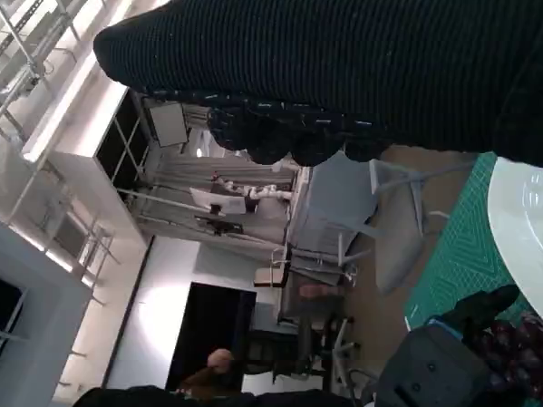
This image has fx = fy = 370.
Relative to the camera, the plate at 532,218 sits at a depth of 259 mm.
Relative to the camera, the glove at 342,64 sits at a depth of 73 mm.
Relative to the camera, the surface at 266,96 sits at a depth of 82 mm.
Relative to the camera, the surface at 524,70 sits at a depth of 60 mm.
Relative to the camera, the surface at 144,74 sits at a depth of 89 mm.
Relative to the camera, the surface at 450,360 sits at a depth of 208 mm.
The camera is separated from the surface at 510,19 by 60 mm.
